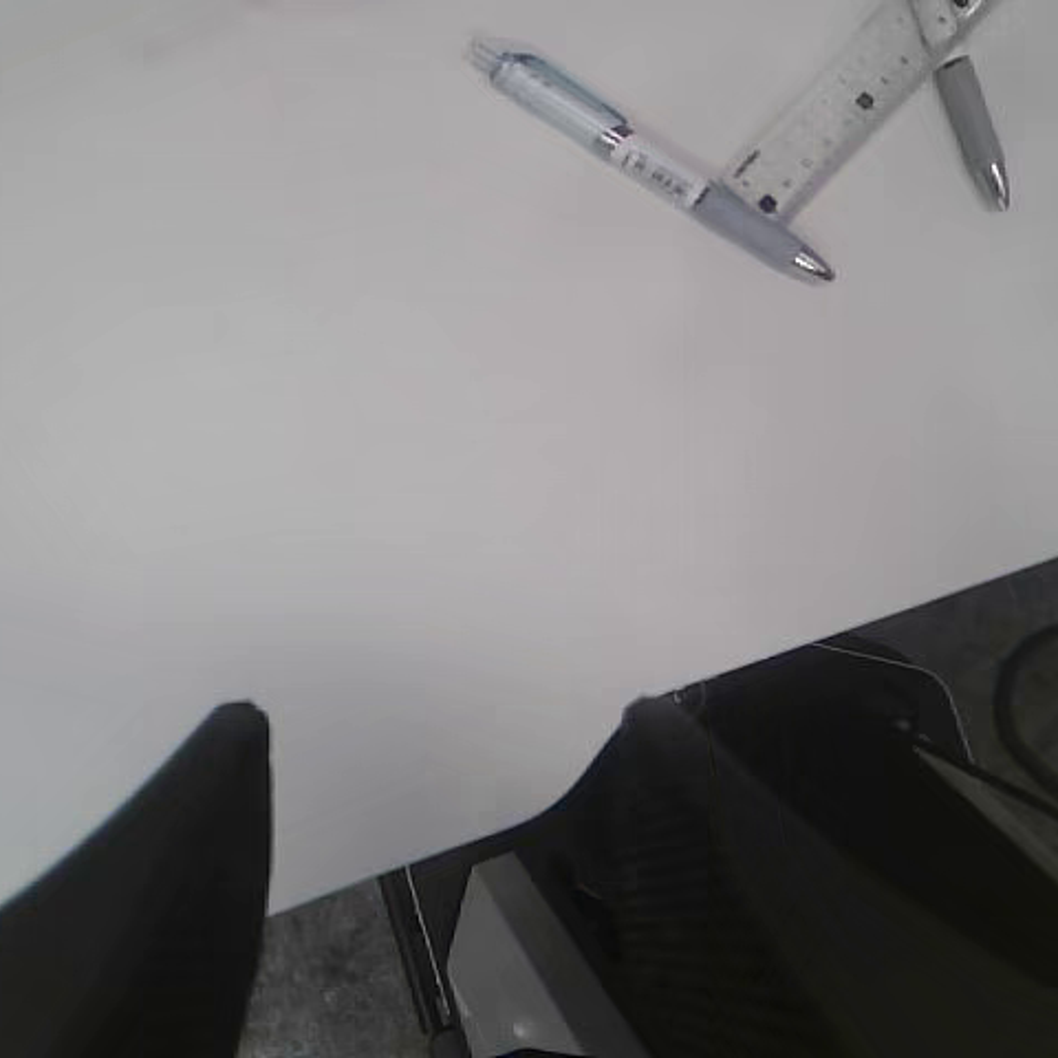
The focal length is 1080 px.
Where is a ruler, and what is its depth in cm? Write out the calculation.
Location: (907, 38)
Edge pixels: (831, 64), (888, 117)
Apparent size = sqrt((888 - 831)^2 + (117 - 64)^2) = 78 px
Physical size: about 2.7 cm
Depth = focal length * physical size / apparent size = 1080 * 2.7 / 78 = 37.4 cm
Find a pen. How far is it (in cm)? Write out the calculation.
Location: (516, 71)
Edge pixels: (472, 42), (830, 281)
Apparent size = sqrt((830 - 472)^2 + (281 - 42)^2) = 430 px
Physical size: about 14.9 cm
Depth = focal length * physical size / apparent size = 1080 * 14.9 / 430 = 37.4 cm
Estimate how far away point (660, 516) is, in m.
0.375
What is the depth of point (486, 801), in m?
0.362
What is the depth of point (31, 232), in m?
0.361
